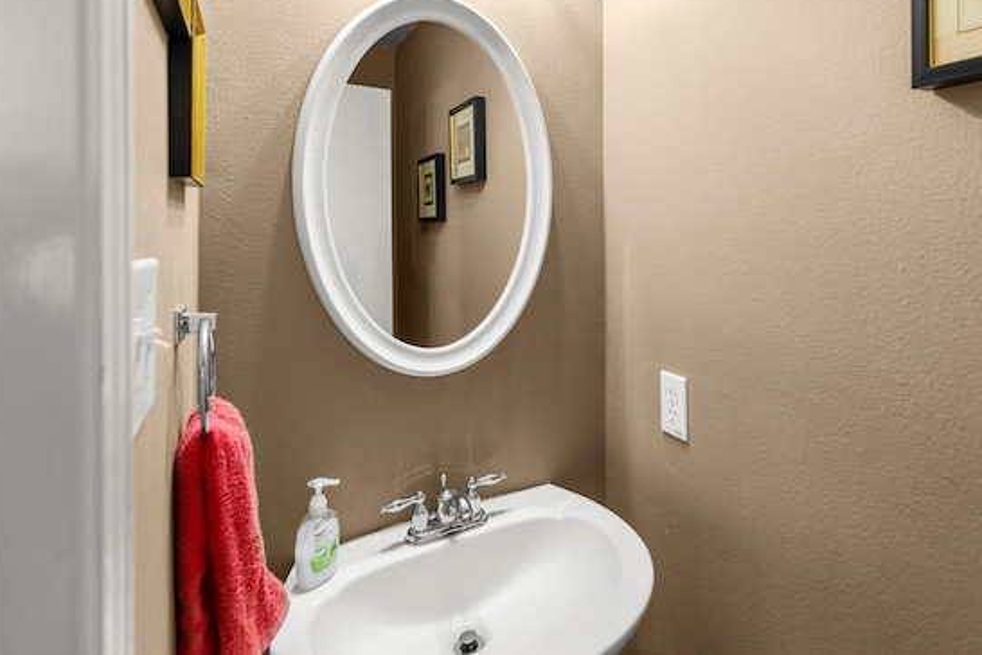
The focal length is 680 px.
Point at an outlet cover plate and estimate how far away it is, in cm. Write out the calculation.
Location: (675, 405)
Edges: (671, 373), (680, 439)
Size in pixels = √((680 − 671)² + (439 − 373)²) = 67 px
True size ≈ 12.3 cm
Depth = focal length × true size / size in pixels = 680 × 12.3 / 67 = 124.8 cm
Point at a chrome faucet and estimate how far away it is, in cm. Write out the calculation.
Location: (446, 510)
Edges: (382, 511), (506, 477)
Size in pixels = √((506 − 382)² + (511 − 477)²) = 129 px
True size ≈ 22.8 cm
Depth = focal length × true size / size in pixels = 680 × 22.8 / 129 = 120.2 cm
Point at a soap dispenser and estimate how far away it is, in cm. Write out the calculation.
Location: (317, 538)
Edges: (312, 589), (324, 477)
Size in pixels = √((324 − 312)² + (589 − 477)²) = 113 px
True size ≈ 17.5 cm
Depth = focal length × true size / size in pixels = 680 × 17.5 / 113 = 105.3 cm
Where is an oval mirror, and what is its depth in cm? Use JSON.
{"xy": [423, 184], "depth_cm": 124.7}
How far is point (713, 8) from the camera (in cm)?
115.9
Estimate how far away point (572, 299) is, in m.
1.404
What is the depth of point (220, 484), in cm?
69.2
